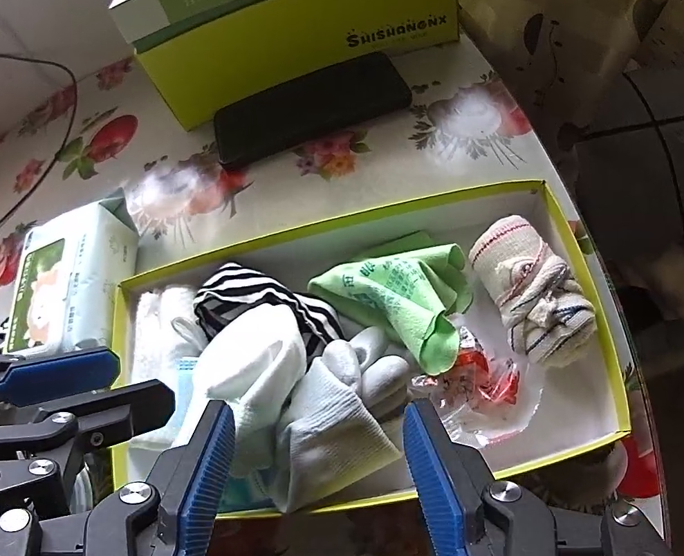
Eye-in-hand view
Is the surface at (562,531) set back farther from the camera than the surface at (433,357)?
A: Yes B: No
B

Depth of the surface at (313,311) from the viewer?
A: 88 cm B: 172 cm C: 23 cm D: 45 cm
C

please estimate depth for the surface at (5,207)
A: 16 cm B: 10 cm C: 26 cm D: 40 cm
D

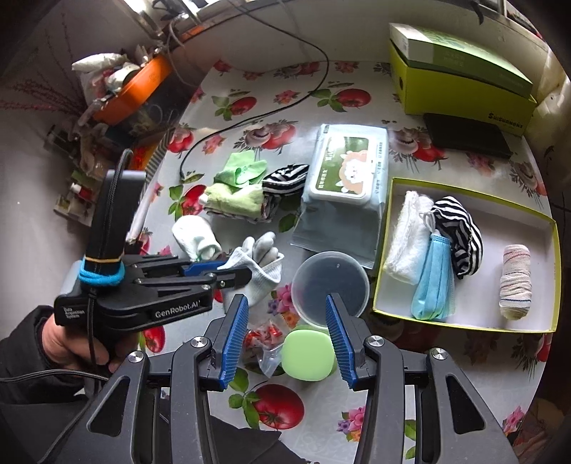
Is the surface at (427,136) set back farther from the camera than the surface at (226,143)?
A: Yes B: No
B

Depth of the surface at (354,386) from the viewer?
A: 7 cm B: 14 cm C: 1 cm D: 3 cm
A

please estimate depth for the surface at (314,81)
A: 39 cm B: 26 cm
A

